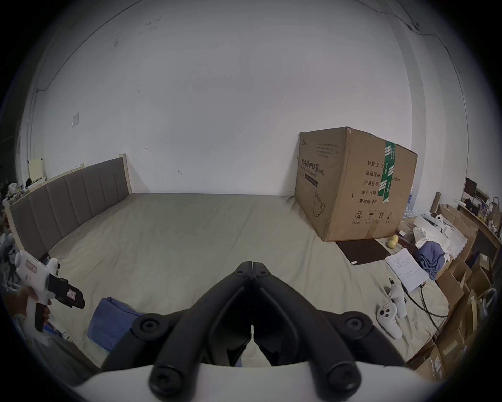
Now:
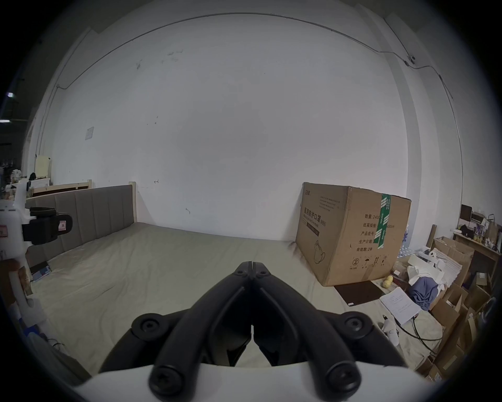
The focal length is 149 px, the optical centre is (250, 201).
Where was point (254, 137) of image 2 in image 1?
[243, 89]
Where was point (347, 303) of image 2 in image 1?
[351, 261]
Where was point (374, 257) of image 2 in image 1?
[378, 212]
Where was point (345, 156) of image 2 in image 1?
[344, 106]
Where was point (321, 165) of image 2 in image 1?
[318, 115]
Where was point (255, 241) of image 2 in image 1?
[251, 197]
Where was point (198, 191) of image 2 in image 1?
[188, 151]
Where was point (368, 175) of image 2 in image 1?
[369, 128]
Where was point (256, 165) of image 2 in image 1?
[247, 117]
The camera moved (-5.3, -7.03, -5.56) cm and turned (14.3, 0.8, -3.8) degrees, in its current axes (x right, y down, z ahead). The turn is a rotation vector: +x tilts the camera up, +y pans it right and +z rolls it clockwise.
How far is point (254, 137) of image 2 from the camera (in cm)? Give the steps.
Match in image 1: (243, 89)
Lens distortion: too large to triangulate
Depth by eye ≈ 109.9 cm
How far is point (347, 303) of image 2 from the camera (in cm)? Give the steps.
Match in image 1: (351, 261)
Lens distortion: too large to triangulate
Depth by eye ≈ 45.7 cm
